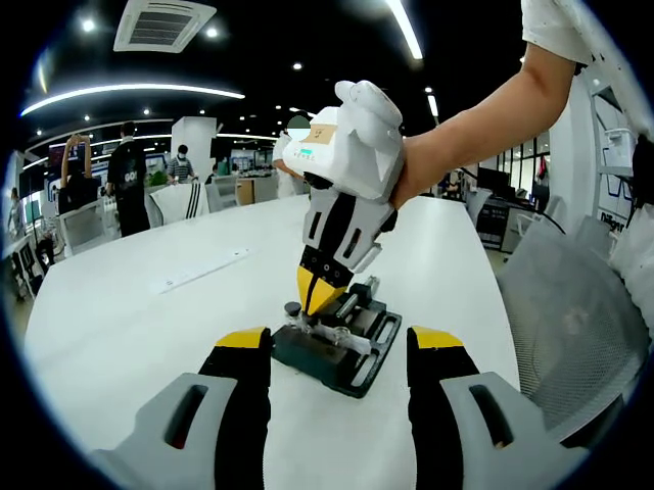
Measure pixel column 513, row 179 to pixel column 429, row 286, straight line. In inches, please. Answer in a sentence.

Between pixel column 513, row 179 and pixel column 429, row 286, the distance is 224.5 in.

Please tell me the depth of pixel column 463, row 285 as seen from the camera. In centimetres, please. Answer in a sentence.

In this image, the depth of pixel column 463, row 285 is roughly 38.3 cm.

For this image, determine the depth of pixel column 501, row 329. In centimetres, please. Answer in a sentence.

The z-distance from the camera to pixel column 501, row 329 is 24.2 cm.

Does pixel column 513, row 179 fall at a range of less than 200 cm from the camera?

No

